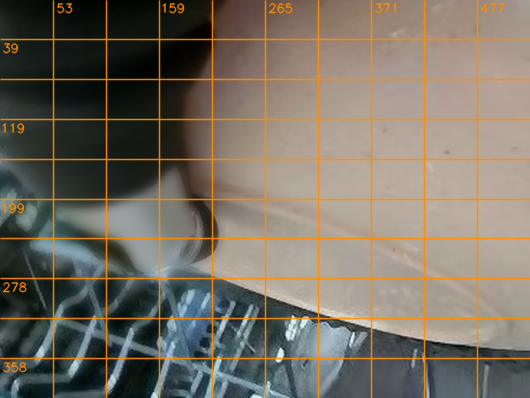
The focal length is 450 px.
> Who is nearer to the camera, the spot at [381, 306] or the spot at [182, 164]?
The spot at [182, 164].
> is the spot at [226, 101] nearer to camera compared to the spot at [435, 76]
No.
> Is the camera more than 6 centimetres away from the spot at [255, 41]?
Yes.
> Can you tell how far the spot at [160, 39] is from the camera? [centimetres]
Around 6.8 centimetres.
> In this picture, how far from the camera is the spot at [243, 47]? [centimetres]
Around 10.8 centimetres.
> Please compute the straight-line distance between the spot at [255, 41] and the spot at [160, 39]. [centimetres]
Around 4.4 centimetres.
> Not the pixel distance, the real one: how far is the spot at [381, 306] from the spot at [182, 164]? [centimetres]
Around 9.6 centimetres.
